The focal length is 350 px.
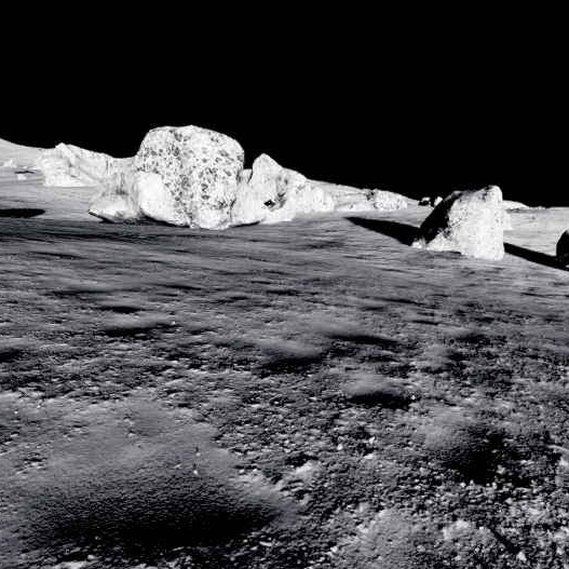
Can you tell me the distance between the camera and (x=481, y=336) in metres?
6.73

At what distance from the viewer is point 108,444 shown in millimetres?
2472

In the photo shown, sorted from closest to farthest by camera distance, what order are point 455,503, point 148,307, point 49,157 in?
point 455,503, point 148,307, point 49,157

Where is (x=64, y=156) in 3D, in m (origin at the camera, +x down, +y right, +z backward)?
(-23.49, -40.20, -64.81)

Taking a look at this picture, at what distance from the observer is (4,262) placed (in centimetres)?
747

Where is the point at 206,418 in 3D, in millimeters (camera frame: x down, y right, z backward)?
(1124, -649, -2915)

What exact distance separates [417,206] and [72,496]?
49.6 m

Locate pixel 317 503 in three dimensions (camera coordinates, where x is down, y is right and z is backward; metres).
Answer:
(1.38, 0.21, -2.16)

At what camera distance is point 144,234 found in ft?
57.6

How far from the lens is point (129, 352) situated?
13.0 ft

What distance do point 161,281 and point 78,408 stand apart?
16.6 feet

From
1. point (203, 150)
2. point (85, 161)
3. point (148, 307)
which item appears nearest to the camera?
point (148, 307)

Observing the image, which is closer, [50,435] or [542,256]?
[50,435]

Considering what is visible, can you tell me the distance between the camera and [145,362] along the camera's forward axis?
3.79 m

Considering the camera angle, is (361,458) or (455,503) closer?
(455,503)

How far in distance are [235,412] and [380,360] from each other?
245 cm

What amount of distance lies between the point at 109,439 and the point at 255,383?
1454 millimetres

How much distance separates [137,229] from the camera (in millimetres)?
20787

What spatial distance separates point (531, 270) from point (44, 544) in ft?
79.5

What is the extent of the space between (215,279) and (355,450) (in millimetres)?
6545

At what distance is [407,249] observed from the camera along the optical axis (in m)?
22.9

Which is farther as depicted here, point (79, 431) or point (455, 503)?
point (79, 431)

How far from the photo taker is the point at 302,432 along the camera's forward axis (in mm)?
2889
